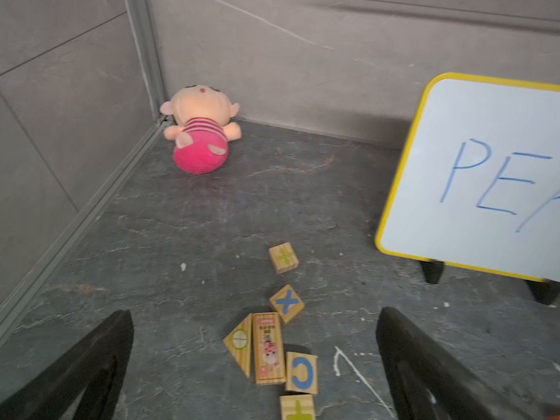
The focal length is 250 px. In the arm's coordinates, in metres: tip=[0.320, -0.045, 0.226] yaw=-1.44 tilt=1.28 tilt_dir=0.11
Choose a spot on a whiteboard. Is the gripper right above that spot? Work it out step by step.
Whiteboard: pixel (503, 194)
Going straight down, the gripper lands at: (240, 411)
Error right in the image ≈ 0.291 m
Error up in the image ≈ 0.167 m
Image right, in the arm's axes = (cos(yaw), sin(yaw)) = (cos(-1.44), sin(-1.44)) = (0.130, -0.991)
Image up, in the arm's axes = (-sin(yaw), cos(yaw)) = (0.991, 0.130)
Move = error right · image right + error up · image up = 0.291 · (0.130, -0.991) + 0.167 · (0.991, 0.130) = (0.203, -0.267) m
Goal = tip + move = (0.320, -0.045) + (0.203, -0.267) = (0.523, -0.312) m
Length of the move = √(0.203² + (-0.267)²) = 0.335 m
Lined up (within 0.02 m)? 0.335 ≥ 0.02, so no
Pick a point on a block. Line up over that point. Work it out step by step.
Block: pixel (269, 367)
Going straight down, the gripper lands at: (240, 411)
Error right in the image ≈ 0.027 m
Error up in the image ≈ 0.030 m
Image right, in the arm's axes = (cos(yaw), sin(yaw)) = (cos(-1.44), sin(-1.44)) = (0.130, -0.991)
Image up, in the arm's axes = (-sin(yaw), cos(yaw)) = (0.991, 0.130)
Move = error right · image right + error up · image up = 0.027 · (0.130, -0.991) + 0.030 · (0.991, 0.130) = (0.033, -0.023) m
Goal = tip + move = (0.320, -0.045) + (0.033, -0.023) = (0.353, -0.068) m
Length of the move = √(0.033² + (-0.023)²) = 0.040 m
Lined up before moving (within 0.02 m)? 0.040 ≥ 0.02, so no
